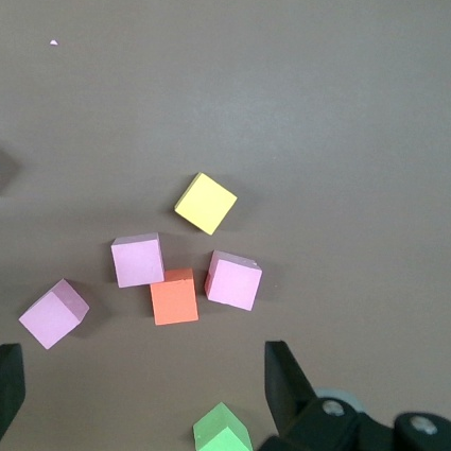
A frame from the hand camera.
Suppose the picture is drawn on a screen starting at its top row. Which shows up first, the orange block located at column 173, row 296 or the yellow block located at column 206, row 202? the yellow block
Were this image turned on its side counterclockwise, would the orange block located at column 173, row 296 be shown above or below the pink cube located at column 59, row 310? above
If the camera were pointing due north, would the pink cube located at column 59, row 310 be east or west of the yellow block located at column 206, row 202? west
